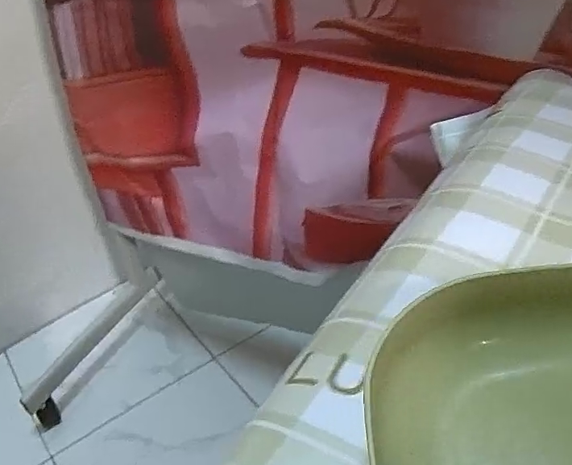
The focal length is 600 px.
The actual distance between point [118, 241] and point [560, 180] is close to 758 mm.
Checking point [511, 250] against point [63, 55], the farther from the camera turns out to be point [63, 55].
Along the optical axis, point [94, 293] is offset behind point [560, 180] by 670 mm.
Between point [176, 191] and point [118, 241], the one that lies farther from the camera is point [118, 241].
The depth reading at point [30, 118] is 836 mm.
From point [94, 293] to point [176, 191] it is 346 mm.
